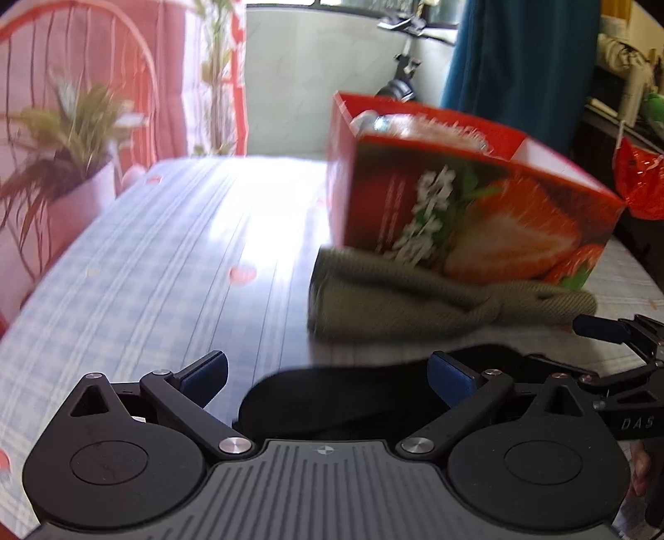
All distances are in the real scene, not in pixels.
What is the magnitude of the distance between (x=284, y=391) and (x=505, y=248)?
0.22 m

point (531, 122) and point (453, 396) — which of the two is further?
point (531, 122)

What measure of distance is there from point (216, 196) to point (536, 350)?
1.317ft

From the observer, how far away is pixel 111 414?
0.06 metres

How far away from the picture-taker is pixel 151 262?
10.52 inches

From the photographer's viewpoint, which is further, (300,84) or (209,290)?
(300,84)

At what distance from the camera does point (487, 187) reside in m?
0.20

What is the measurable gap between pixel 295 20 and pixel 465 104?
167.0 centimetres

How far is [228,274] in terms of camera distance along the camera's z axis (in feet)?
0.87

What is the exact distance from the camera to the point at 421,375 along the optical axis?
0.20 meters

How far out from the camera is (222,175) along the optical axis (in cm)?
42.6

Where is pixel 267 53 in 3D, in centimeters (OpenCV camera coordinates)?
(-36.2, -139.2, 151.2)

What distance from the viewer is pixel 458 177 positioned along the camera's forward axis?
0.20 metres

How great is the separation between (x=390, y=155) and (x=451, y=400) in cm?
15.3

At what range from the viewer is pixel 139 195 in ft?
1.21

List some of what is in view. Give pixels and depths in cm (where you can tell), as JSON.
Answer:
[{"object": "red strawberry-print box", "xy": [477, 216], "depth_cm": 22.2}, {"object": "teal curtain", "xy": [519, 54], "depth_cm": 35.8}, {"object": "potted plant", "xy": [71, 166], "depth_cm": 26.3}, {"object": "black cloth", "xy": [353, 399], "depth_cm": 18.3}, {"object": "red plastic bag", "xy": [639, 183]}, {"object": "olive knitted cloth", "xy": [436, 303], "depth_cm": 22.9}]

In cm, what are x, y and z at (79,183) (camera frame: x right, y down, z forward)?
(-31.5, -12.2, 28.6)

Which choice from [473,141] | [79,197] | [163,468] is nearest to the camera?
[163,468]
